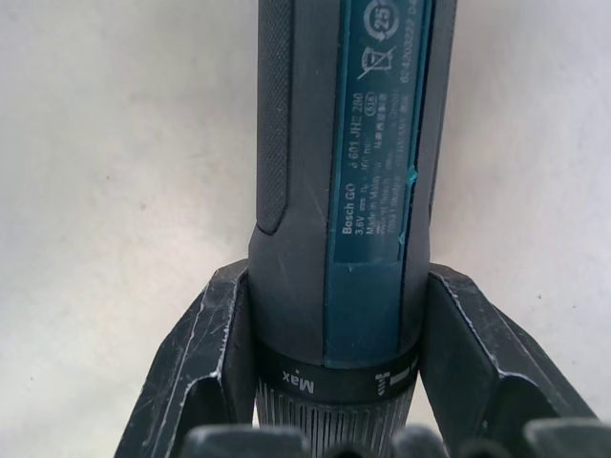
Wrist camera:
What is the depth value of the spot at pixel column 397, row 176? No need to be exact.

6 centimetres

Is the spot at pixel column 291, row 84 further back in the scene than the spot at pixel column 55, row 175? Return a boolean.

False

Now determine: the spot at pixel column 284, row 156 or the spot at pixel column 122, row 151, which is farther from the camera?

The spot at pixel column 122, row 151

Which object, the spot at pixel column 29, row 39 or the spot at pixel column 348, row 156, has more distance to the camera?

The spot at pixel column 29, row 39

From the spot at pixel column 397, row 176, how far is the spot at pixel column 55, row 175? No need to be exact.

9 centimetres

